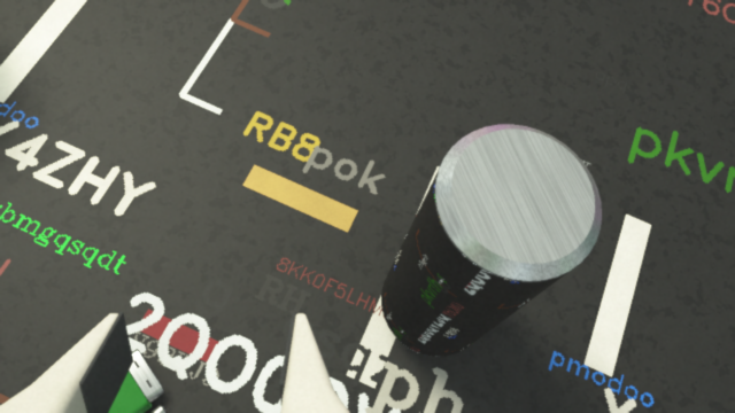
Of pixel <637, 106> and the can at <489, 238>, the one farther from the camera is pixel <637, 106>.
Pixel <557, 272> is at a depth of 7.5 in.
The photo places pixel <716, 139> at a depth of 14.9 in.
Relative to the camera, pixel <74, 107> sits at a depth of 13.3 in.
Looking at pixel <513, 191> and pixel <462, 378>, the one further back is pixel <462, 378>.
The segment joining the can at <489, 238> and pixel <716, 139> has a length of 10.1 in.
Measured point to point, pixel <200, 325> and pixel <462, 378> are 5.0 in apart.
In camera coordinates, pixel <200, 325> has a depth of 11.9 in.
